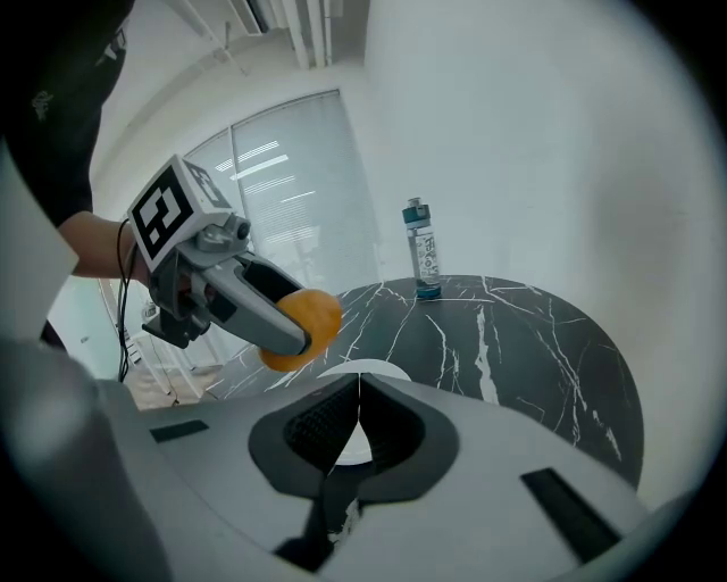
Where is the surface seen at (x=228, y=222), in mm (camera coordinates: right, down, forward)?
(-127, -62, 131)

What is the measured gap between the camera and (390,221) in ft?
4.392

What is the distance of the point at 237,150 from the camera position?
1.112m

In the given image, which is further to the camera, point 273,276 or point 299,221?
point 299,221

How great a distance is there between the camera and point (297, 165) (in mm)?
1204

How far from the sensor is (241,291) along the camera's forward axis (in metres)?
0.105

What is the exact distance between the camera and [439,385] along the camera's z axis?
0.188 m

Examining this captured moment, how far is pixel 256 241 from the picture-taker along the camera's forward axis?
1367 mm

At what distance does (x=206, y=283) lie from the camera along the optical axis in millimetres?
95

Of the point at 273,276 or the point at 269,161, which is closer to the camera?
the point at 273,276

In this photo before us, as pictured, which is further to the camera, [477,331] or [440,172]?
[440,172]

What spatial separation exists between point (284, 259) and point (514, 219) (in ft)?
5.077

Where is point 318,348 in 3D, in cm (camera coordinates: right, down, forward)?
(-4.2, 5.6, 15.2)

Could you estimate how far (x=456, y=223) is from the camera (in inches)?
27.96

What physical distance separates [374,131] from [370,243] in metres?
0.982

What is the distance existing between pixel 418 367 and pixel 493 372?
10.2 centimetres

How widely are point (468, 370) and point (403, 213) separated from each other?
377mm
